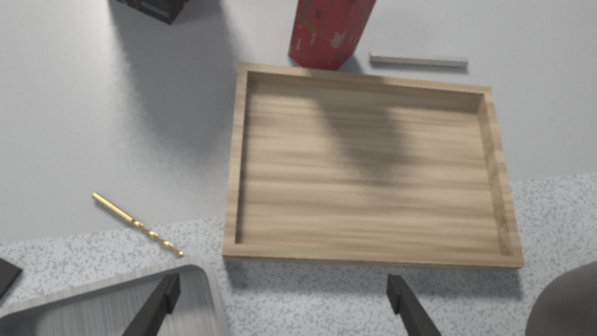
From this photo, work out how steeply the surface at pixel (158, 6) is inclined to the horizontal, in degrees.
roughly 90 degrees
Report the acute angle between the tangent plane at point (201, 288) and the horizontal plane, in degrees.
roughly 0 degrees
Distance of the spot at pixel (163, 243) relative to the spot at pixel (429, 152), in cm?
roughly 16.3 cm
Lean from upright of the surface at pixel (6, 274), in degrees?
roughly 90 degrees
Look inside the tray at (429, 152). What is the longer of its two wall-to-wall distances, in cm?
roughly 15.0 cm
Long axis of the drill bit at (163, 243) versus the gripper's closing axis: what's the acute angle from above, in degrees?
roughly 32 degrees
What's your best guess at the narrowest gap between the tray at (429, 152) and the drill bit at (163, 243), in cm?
roughly 2.0 cm
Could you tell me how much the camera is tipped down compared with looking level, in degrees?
roughly 66 degrees
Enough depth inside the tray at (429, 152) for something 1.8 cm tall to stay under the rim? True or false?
false
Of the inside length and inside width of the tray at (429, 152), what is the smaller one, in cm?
roughly 10.3 cm
